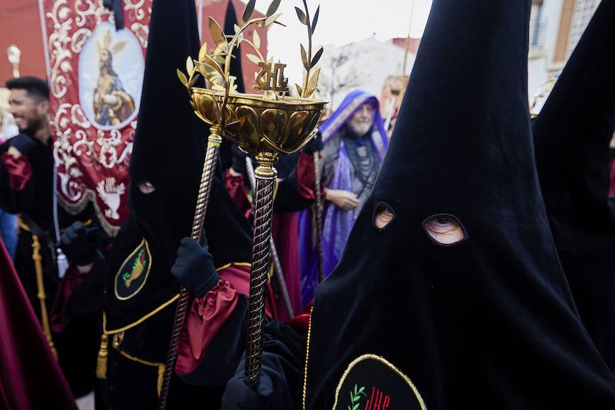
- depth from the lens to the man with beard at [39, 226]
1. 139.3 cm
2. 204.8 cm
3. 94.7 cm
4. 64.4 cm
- 2.
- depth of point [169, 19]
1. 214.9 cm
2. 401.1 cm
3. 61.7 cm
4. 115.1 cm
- 4.
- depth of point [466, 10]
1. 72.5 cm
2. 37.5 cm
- 1.
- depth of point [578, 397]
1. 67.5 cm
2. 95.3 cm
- 1.
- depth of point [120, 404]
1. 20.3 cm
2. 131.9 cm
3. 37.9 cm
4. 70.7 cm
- 2.
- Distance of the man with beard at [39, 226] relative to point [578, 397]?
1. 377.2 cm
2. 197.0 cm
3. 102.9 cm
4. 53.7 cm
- 2.
